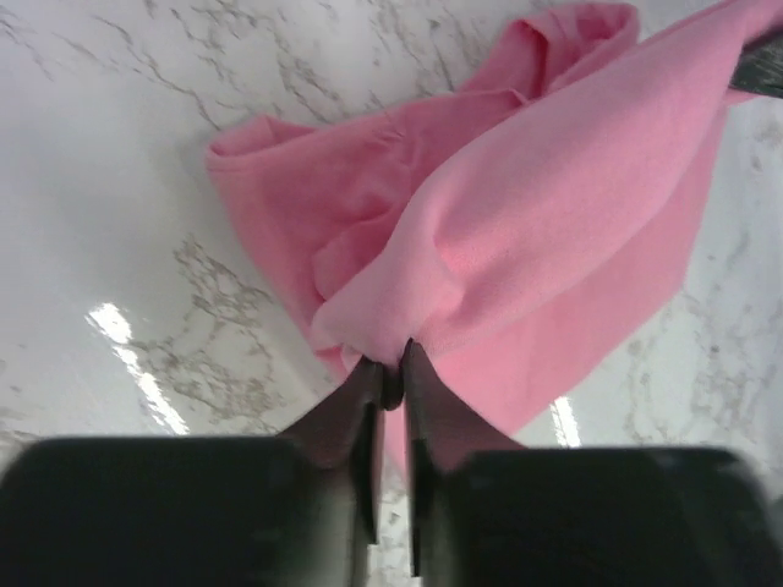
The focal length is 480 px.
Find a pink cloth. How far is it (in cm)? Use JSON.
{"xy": [504, 220], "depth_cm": 15.6}
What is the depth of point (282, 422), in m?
0.25
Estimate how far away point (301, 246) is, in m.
0.22
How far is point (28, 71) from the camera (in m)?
0.18
